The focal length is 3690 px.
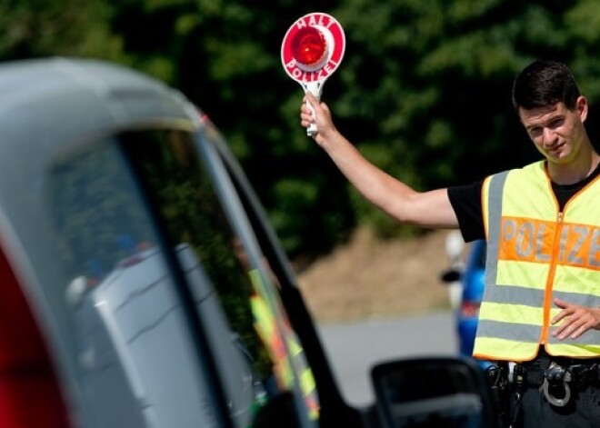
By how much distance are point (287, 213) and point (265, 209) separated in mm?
413

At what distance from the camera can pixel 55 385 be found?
4.17 metres

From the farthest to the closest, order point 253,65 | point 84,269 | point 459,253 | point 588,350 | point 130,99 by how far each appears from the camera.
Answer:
point 253,65 > point 459,253 > point 588,350 > point 130,99 > point 84,269

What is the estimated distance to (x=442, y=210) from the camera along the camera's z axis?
10.3 meters

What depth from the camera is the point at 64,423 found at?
4161 millimetres

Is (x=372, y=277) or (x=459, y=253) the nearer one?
(x=459, y=253)

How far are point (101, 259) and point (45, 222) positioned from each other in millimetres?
524

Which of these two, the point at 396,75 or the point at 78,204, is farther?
the point at 396,75

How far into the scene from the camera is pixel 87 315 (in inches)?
186

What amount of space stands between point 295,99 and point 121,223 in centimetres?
4395

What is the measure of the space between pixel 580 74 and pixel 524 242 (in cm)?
3736

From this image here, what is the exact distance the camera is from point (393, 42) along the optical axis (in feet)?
160

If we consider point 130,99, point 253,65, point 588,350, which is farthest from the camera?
point 253,65

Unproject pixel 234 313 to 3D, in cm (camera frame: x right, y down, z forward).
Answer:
(-12, 17, 644)

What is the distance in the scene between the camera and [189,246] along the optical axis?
19.4 feet

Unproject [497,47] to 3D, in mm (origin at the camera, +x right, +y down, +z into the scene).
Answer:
(2537, -2135, 47320)

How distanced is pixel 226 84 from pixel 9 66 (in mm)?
44491

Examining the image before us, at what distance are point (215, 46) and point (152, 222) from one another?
1722 inches

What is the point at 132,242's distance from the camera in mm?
5228

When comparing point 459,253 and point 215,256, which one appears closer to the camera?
point 215,256

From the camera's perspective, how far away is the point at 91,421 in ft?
14.4

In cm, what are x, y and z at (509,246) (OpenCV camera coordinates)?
(56, 9, 983)

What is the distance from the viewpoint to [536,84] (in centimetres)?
991
